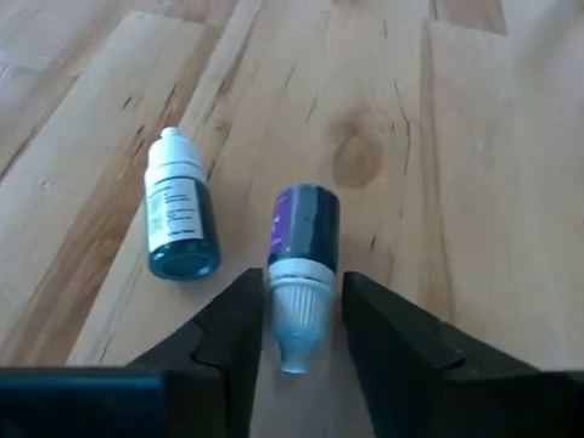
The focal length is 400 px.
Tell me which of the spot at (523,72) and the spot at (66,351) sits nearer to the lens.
The spot at (66,351).

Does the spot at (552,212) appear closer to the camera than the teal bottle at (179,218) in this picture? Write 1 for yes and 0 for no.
0

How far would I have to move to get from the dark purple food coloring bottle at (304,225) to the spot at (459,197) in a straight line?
~6.8 cm.

